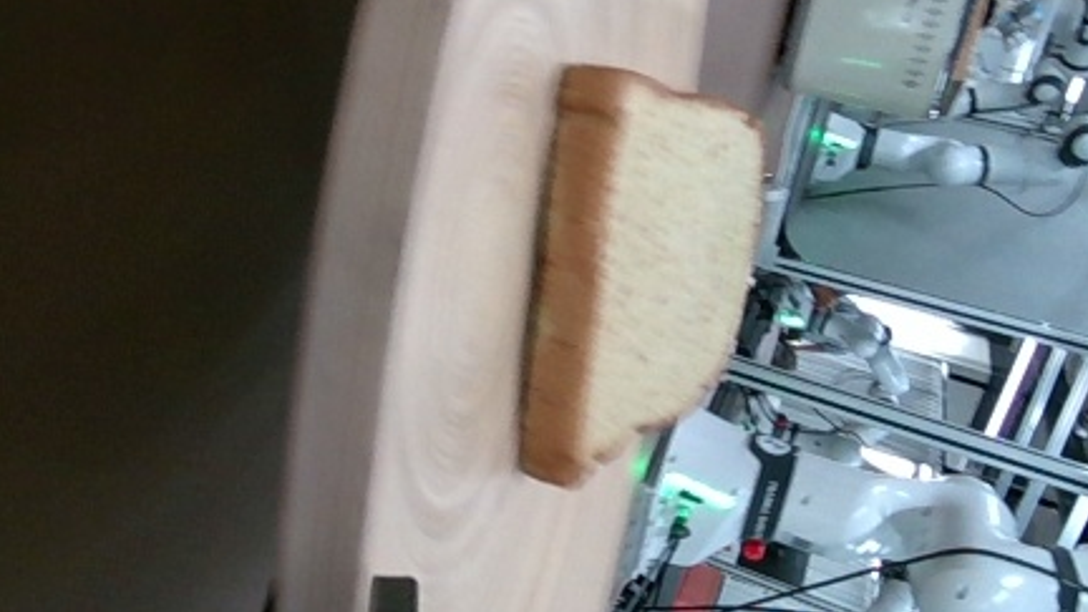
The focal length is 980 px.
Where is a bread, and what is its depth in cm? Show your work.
Pixel: (635, 270)
Edges: (621, 453), (665, 88)
Apparent size = sqrt((665 - 621)^2 + (453 - 88)^2) = 368 px
Physical size ≈ 9.8 cm
Distance = focal length * physical size / apparent size = 980 * 9.8 / 368 = 26.1 cm
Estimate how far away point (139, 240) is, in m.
0.19
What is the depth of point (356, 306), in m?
0.11
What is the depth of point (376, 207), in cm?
10.5
